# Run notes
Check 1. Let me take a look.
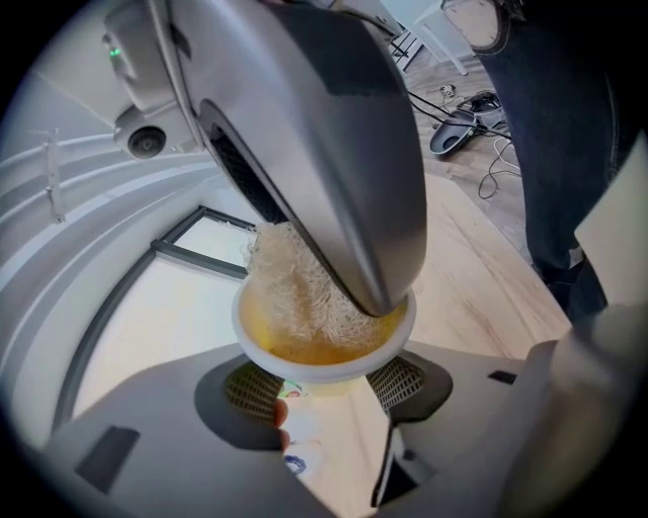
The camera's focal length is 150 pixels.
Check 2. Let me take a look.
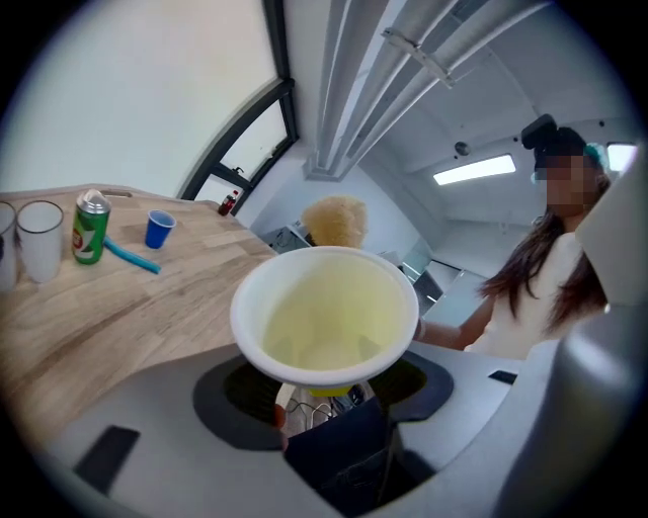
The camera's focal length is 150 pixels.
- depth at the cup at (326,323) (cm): 9
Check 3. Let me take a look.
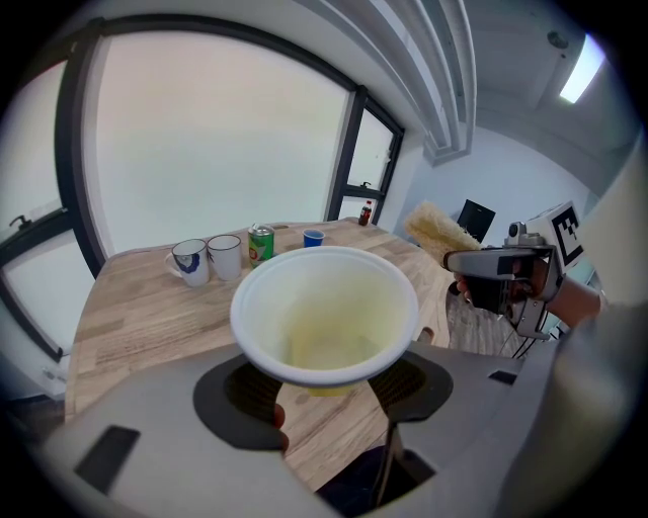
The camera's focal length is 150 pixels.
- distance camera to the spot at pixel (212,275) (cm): 34
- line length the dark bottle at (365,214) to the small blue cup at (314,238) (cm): 58
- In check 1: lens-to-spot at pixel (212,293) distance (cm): 96
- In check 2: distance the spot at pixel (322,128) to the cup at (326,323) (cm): 197
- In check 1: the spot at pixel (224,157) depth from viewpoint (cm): 6
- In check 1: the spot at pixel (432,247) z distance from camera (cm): 18
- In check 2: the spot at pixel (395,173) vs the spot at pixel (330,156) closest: spot at pixel (330,156)
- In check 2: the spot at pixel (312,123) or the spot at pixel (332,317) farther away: spot at pixel (312,123)
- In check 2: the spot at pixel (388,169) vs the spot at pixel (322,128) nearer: spot at pixel (322,128)
